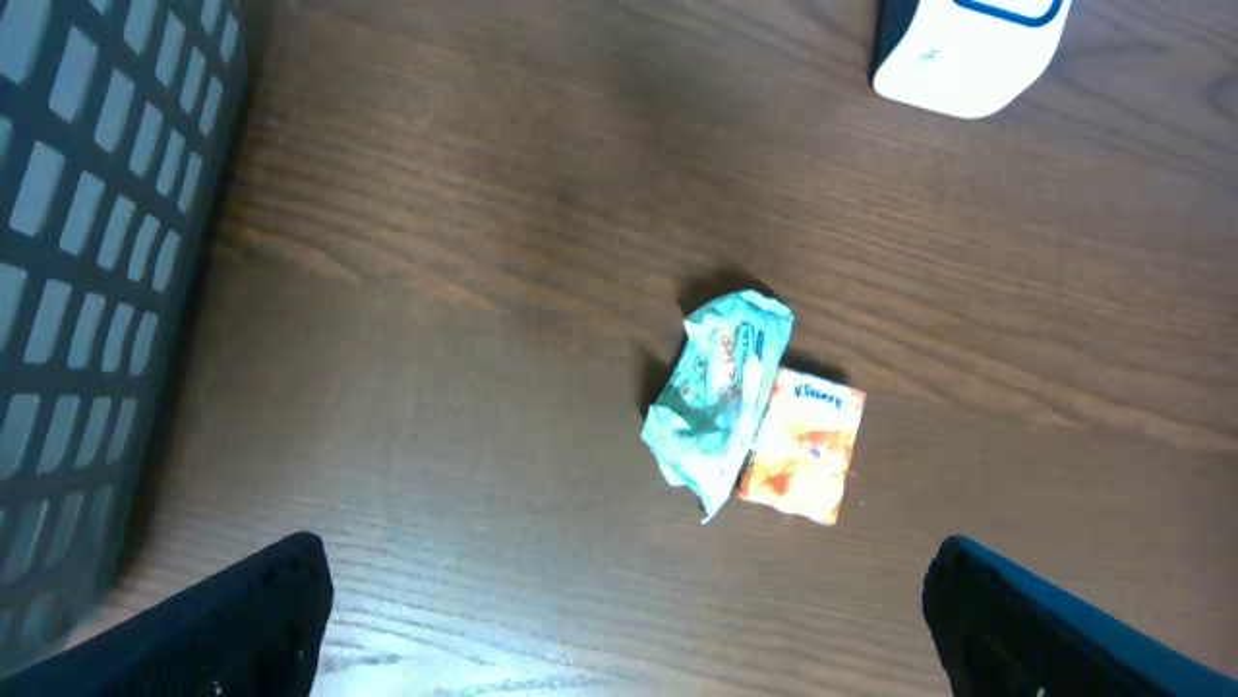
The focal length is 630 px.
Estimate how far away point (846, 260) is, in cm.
38.7
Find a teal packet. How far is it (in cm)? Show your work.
Pixel: (699, 434)
Edge pixels: (678, 484), (755, 292)
Size in pixels = √((755 − 678)² + (484 − 292)²) = 207 px
True size ≈ 10.9 cm
Depth = focal length × true size ÷ size in pixels = 630 × 10.9 ÷ 207 = 33.2 cm
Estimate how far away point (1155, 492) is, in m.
0.406
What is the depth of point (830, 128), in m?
0.396
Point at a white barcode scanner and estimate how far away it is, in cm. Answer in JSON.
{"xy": [964, 49], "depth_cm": 35.6}
